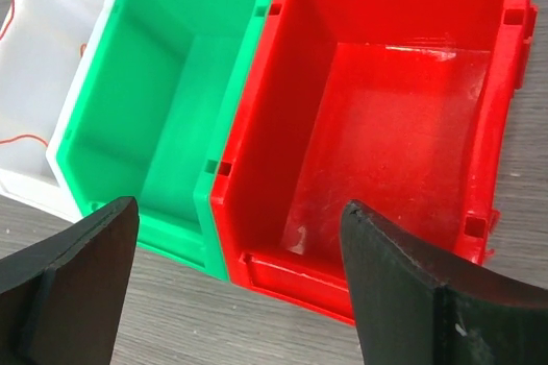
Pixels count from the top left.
Distance from the jaw tips to the white bin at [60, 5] along the approach axis (m)? Tell me briefly.
Approximately 0.261m.
Tell me whether the white bin is left or right of the end effector. Tell me briefly.
Left, no doubt.
